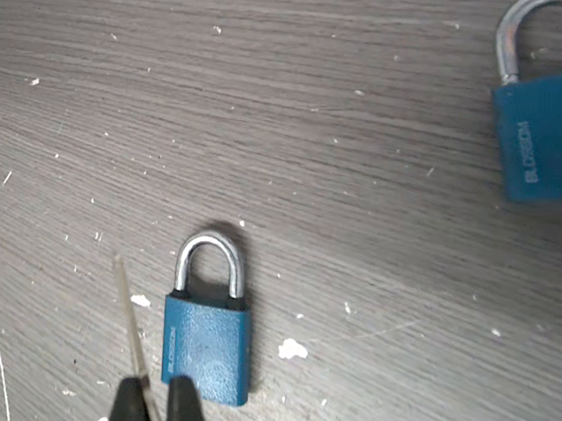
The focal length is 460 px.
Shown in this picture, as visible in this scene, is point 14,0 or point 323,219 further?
point 14,0

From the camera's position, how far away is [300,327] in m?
0.20

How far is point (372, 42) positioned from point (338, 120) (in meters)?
0.03

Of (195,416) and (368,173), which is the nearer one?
(195,416)

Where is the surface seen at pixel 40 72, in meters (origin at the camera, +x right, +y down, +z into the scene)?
(-0.141, -0.075, 0.242)

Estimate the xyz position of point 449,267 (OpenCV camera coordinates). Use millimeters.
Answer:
(54, 16, 184)

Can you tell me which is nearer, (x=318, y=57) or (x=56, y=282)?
(x=318, y=57)

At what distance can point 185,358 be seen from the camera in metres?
0.20

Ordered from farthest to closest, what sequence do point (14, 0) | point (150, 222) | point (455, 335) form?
point (14, 0), point (150, 222), point (455, 335)

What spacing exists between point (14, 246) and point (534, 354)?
24.0cm

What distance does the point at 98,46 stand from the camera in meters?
0.23

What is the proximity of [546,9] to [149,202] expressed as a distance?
0.17m

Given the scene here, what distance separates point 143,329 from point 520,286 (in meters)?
0.15

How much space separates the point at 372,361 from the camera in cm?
19.2

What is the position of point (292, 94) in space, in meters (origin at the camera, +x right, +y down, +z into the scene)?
(0.003, -0.046, 0.198)

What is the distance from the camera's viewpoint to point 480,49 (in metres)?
0.18

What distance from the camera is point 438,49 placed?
0.18 metres

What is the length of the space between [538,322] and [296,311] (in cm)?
7.6

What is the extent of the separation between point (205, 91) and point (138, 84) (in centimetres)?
3.9

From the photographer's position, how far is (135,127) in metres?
0.22

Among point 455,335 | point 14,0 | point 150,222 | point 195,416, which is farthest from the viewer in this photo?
point 14,0

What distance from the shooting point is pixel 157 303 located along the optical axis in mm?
219

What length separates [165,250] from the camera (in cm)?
21.7
